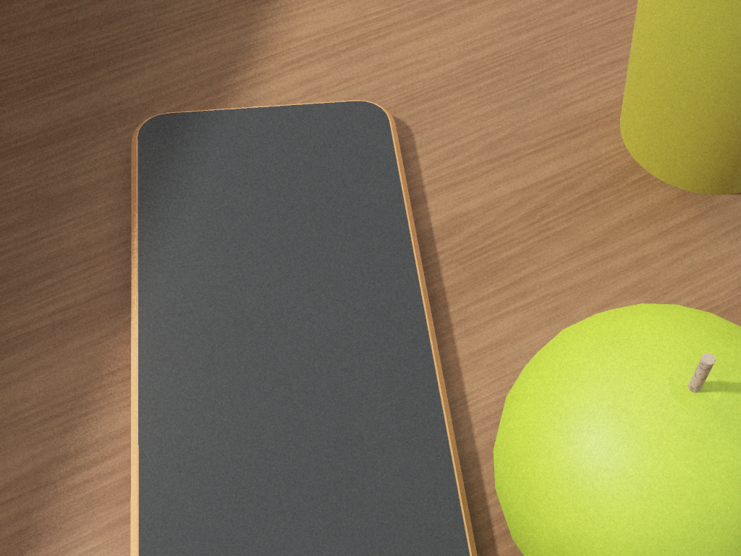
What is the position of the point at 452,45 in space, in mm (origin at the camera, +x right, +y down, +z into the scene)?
(27, -76, 368)

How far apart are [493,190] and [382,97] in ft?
0.163

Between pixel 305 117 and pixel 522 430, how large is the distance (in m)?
0.140

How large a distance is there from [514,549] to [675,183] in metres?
0.127

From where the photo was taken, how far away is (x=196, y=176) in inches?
12.60

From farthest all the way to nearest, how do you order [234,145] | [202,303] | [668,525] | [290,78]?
[290,78], [234,145], [202,303], [668,525]

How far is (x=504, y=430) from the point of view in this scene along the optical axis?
239 millimetres

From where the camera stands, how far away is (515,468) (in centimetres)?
23.0

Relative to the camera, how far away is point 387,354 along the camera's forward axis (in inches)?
11.27

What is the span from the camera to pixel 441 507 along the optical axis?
0.858 feet

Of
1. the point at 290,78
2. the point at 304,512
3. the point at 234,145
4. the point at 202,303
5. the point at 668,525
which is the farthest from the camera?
the point at 290,78

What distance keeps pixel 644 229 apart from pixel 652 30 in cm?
5.7

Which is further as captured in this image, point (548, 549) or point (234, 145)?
point (234, 145)

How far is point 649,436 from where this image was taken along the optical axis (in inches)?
8.39

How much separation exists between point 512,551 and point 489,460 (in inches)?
0.94

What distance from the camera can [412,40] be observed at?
14.52 inches

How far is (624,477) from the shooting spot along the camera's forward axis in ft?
0.697

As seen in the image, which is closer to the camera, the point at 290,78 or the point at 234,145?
the point at 234,145

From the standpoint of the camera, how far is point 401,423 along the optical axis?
0.900 ft

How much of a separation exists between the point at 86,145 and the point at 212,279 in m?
0.070

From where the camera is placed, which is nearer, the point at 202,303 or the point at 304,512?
the point at 304,512

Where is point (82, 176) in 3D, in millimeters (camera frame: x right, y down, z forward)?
(-84, -30, 330)

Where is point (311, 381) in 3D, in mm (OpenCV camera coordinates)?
(-15, 26, 281)
